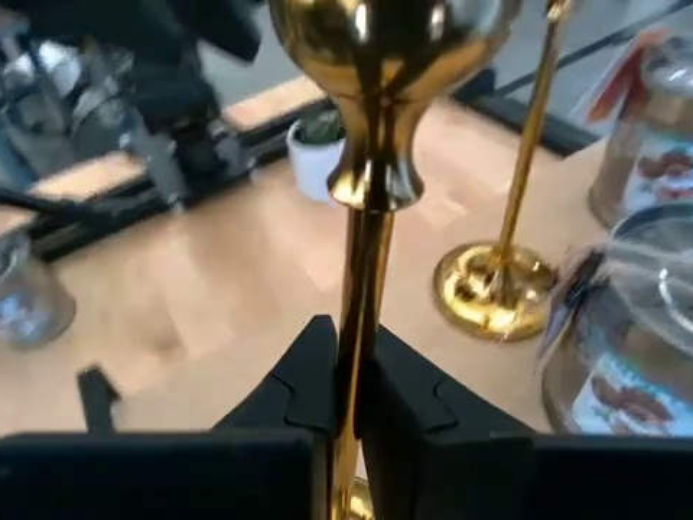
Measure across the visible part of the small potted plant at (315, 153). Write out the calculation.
Physical size: about 10.1 cm
Opposite edges: (315, 111), (315, 200)
Size in the image = 200 - 111 = 89 px
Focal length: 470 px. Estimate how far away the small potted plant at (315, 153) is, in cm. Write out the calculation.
Depth = focal length * physical size / size in the image = 470 * 10.1 / 89 = 53.3 cm
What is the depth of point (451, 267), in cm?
26.8
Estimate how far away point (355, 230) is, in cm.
7.7
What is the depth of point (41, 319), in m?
0.456
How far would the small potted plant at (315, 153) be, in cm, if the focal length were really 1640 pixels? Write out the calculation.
Depth = focal length * physical size / size in the image = 1640 * 10.1 / 89 = 186.1 cm
